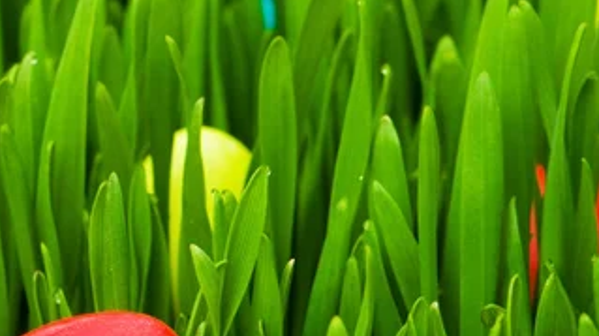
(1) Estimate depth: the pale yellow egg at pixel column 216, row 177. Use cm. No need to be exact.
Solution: 57
